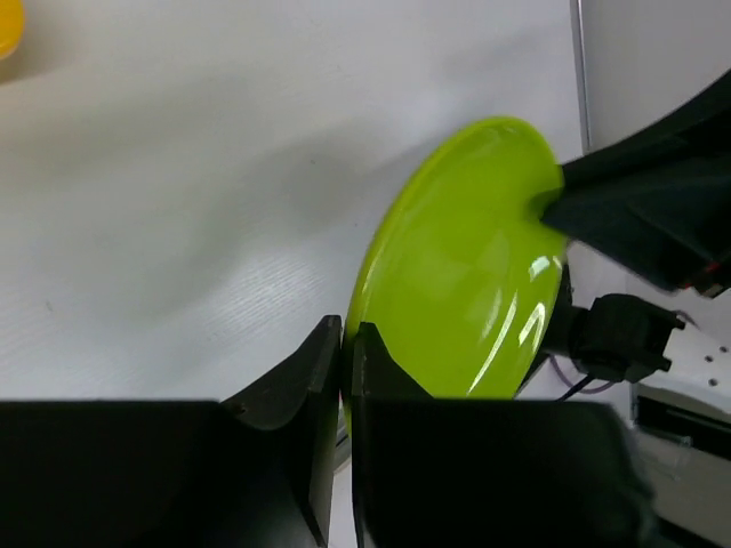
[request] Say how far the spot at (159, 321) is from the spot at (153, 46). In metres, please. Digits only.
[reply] 0.156
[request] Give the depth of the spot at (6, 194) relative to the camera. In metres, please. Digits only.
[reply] 0.213
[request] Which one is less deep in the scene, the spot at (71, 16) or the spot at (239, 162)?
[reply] spot at (71, 16)
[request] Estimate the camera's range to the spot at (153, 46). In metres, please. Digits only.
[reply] 0.245
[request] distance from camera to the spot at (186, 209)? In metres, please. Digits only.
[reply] 0.270
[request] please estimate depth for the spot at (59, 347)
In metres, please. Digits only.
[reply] 0.236
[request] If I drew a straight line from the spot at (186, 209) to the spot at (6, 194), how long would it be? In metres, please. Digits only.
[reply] 0.086
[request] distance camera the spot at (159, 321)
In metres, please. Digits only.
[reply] 0.268
